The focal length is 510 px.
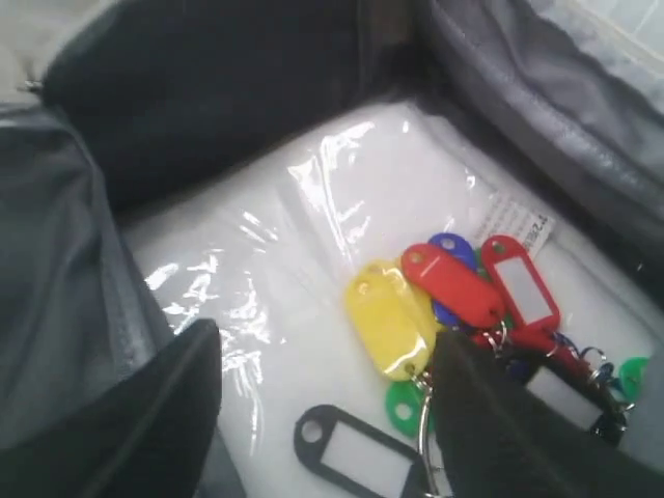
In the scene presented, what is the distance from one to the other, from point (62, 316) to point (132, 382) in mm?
87

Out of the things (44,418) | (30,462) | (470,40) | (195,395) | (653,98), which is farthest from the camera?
(470,40)

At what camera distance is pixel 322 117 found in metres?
0.278

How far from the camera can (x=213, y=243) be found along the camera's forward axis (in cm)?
22.3

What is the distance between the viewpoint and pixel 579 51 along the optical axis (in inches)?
7.87

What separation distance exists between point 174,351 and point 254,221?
13.9 cm

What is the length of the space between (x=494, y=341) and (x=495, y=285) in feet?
0.088

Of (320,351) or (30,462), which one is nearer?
(30,462)

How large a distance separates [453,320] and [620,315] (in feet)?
0.258

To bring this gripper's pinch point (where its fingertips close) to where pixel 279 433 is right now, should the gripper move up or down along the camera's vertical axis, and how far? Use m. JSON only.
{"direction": "down", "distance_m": 0.038}

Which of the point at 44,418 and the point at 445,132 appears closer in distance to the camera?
the point at 44,418

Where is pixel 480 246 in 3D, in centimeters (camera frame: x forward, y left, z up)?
(23.1, -6.7, -0.9)

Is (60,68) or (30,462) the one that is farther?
(60,68)

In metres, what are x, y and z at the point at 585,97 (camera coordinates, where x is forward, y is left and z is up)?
(0.203, -0.100, 0.051)

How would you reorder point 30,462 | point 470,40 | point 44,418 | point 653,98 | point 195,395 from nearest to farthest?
point 30,462
point 195,395
point 44,418
point 653,98
point 470,40

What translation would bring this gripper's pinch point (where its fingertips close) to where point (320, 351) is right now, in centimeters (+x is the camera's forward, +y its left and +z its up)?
(7.6, 0.4, -1.6)

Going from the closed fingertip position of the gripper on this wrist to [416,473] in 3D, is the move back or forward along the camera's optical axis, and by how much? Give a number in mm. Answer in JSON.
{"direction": "forward", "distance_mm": 45}

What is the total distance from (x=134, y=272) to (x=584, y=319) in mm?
180

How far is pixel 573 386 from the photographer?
7.20 inches

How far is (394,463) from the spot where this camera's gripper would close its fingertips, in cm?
6.8

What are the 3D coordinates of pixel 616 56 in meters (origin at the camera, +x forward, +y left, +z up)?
(0.193, -0.107, 0.064)

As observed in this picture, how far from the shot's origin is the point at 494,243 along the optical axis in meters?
0.228

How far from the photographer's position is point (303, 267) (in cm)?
22.2

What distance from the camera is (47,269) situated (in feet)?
0.536

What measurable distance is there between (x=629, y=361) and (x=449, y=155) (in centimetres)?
12.1

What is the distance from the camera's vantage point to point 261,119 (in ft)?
0.839

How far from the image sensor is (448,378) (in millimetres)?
105
